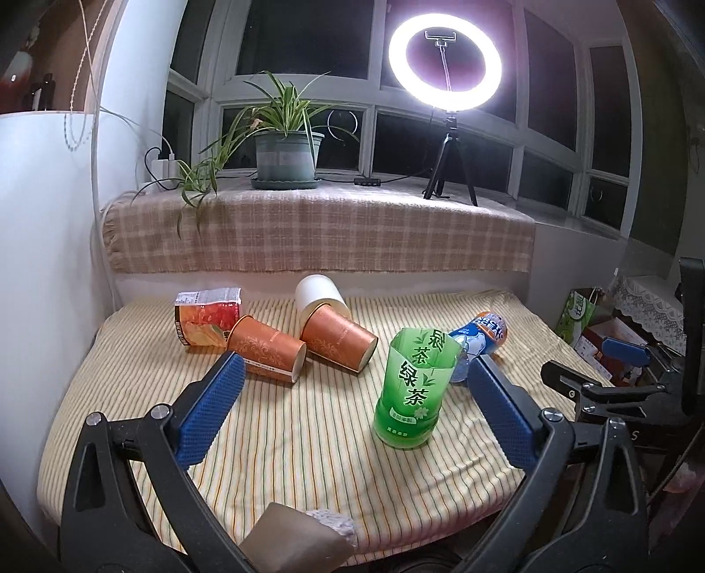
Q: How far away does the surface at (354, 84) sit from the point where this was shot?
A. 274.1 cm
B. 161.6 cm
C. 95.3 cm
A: C
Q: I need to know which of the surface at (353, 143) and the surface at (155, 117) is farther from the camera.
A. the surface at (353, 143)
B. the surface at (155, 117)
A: A
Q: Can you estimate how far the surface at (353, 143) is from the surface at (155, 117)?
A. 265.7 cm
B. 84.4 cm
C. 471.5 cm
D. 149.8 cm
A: B
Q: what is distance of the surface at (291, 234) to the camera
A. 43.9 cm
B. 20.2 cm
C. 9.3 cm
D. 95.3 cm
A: A
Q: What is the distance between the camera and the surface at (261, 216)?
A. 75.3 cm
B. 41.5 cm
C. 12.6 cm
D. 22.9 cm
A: B
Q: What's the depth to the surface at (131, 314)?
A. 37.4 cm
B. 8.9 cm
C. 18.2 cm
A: A
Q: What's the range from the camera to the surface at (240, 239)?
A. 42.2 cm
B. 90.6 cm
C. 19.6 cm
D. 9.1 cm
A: A
